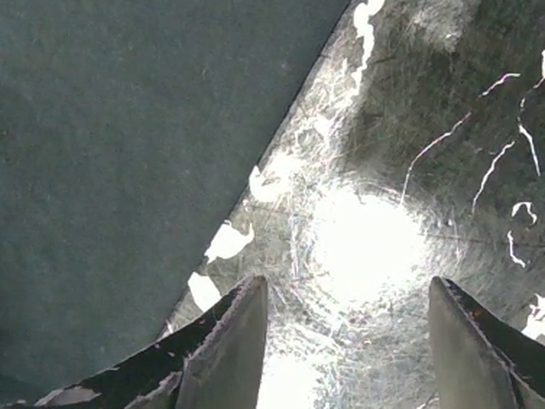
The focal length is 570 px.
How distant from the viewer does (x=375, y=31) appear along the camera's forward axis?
17.5 centimetres

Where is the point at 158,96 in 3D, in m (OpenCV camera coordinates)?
(-0.040, -0.039, 0.211)

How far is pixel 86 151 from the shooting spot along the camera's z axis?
230 mm

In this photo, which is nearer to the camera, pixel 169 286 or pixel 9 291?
pixel 169 286

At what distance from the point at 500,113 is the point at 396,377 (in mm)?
108

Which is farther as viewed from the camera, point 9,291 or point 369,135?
point 9,291

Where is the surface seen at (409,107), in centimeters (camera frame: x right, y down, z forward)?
(4.4, -3.1, 17.9)

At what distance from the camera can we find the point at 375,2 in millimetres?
173

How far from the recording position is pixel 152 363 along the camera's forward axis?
3.68 inches

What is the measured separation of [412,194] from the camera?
188 mm

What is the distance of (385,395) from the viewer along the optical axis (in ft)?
0.716

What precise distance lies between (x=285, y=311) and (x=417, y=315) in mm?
51

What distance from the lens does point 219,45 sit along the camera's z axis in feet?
0.643

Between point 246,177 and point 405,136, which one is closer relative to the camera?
point 405,136

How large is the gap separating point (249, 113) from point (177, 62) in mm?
31

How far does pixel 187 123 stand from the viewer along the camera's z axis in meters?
0.210

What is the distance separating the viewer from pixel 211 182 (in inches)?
8.45

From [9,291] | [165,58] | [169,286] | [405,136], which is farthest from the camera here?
[9,291]

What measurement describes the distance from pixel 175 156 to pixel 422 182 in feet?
0.300

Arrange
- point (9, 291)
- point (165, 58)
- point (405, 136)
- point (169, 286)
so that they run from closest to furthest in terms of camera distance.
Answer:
1. point (405, 136)
2. point (165, 58)
3. point (169, 286)
4. point (9, 291)

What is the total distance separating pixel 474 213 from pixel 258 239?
80 mm

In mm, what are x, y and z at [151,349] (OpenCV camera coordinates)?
(-21, 25, 101)

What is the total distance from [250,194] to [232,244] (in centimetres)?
2.3
